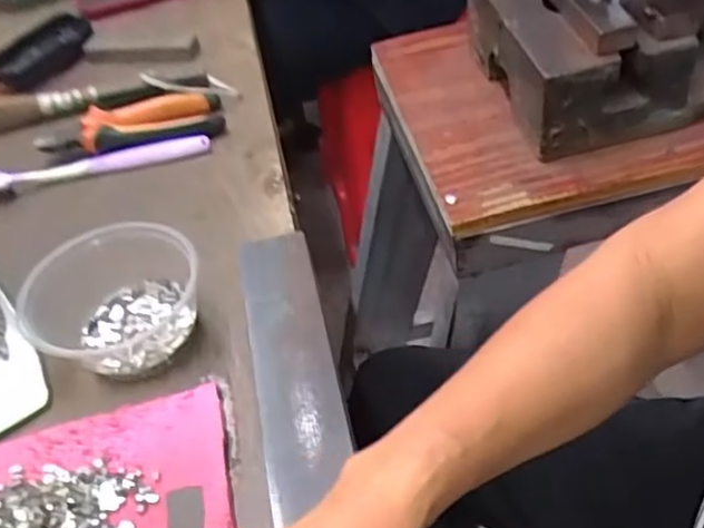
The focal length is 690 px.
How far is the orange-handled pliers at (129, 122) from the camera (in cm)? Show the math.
Opposite edges: (34, 143), (222, 115)
Physical size parallel to the image plane: about 16.1 cm
Size in pixels = sqrt((222 - 34)^2 + (143 - 115)^2) = 190 px
Distance from the camera = focal length * physical size / size in pixels = 690 * 16.1 / 190 = 58.5 cm
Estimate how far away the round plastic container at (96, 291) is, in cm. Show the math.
Opposite edges: (16, 299), (196, 299)
Physical size parallel to the image plane: about 11.5 cm
Size in pixels = 196 - 16 = 180 px
Distance from the camera = focal length * physical size / size in pixels = 690 * 11.5 / 180 = 44.1 cm
